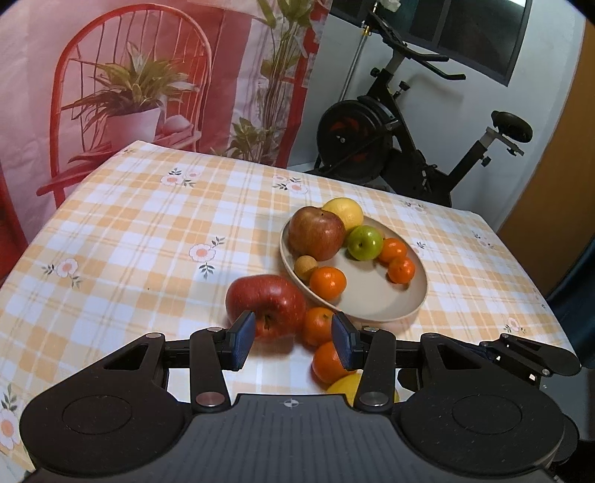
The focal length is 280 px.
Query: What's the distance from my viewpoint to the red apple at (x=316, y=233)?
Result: 0.301m
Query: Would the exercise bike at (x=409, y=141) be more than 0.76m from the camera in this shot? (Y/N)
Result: Y
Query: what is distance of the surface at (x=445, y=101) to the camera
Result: 1.180m
